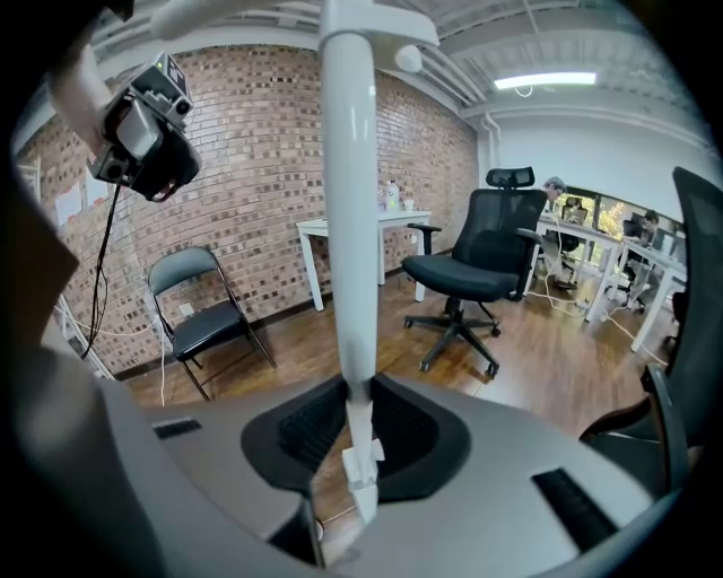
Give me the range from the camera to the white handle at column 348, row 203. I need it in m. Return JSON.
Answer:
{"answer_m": 0.058}
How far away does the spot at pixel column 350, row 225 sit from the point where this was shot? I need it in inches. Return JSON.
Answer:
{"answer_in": 2.4}
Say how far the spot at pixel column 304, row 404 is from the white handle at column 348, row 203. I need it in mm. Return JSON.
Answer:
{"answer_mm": 86}
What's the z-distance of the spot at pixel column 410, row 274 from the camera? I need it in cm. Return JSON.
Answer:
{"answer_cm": 81.9}
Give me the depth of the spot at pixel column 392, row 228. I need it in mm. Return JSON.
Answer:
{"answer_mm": 1788}
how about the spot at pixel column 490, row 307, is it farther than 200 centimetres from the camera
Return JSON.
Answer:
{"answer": false}
